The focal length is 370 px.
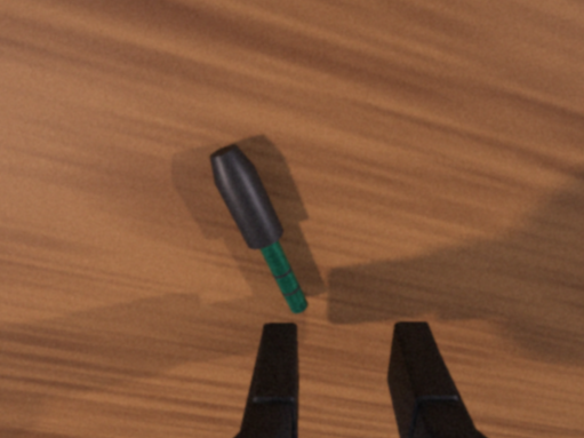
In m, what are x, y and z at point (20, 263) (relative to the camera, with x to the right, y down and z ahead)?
(-0.087, 0.014, 0.121)

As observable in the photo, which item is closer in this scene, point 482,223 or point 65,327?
point 482,223

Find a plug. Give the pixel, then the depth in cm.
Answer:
(255,217), 9.9 cm

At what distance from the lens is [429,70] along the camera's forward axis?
9.1 cm

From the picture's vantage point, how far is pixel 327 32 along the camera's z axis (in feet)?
0.288

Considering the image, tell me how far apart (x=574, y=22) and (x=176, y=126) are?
10.2 centimetres

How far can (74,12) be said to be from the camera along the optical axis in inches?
3.40

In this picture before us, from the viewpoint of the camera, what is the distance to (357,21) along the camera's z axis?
0.086m

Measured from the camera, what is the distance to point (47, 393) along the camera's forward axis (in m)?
0.153

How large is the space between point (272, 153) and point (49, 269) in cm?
8.3

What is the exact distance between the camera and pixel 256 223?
0.100 metres

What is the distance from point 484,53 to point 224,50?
0.064 metres

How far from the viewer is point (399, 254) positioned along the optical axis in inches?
4.68

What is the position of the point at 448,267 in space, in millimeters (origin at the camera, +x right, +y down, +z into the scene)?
(53, 16, 121)

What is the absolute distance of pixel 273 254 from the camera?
0.108 meters

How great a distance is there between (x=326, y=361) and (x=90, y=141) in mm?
111
